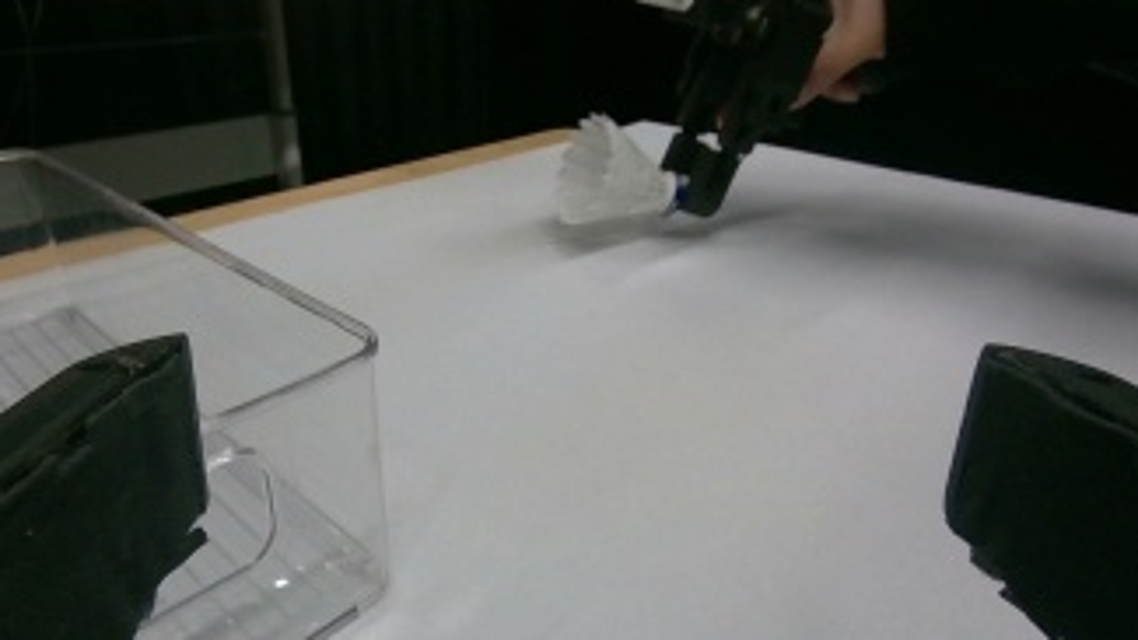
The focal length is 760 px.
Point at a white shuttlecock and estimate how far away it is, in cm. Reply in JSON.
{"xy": [614, 187], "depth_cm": 44.0}
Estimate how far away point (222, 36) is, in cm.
194.2
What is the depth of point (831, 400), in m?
0.304
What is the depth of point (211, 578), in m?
0.164
